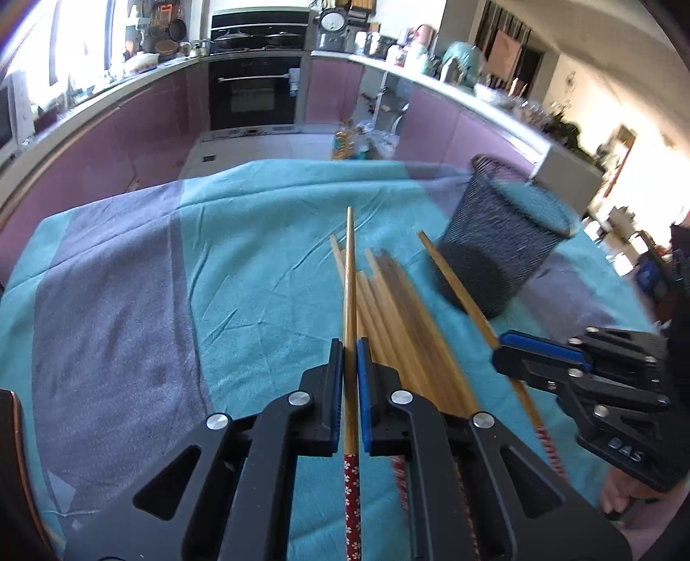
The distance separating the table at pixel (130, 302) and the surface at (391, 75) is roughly 1.704 m.
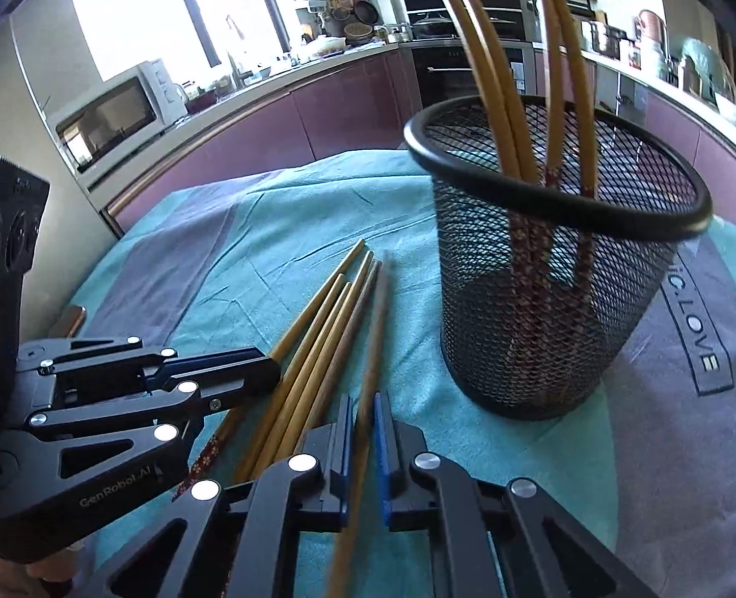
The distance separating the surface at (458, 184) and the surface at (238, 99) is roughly 0.888 m.
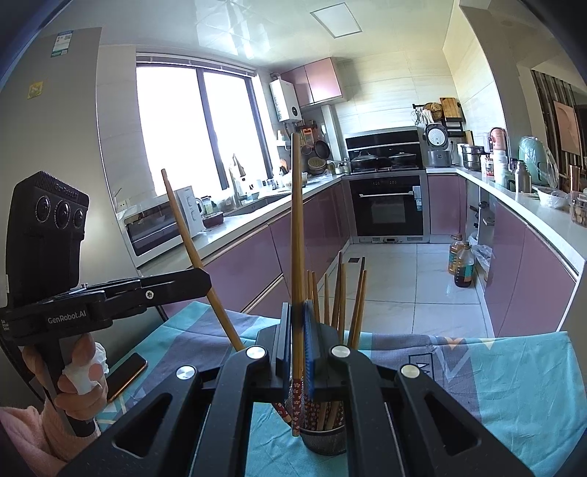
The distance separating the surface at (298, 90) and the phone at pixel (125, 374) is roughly 2.927 m.
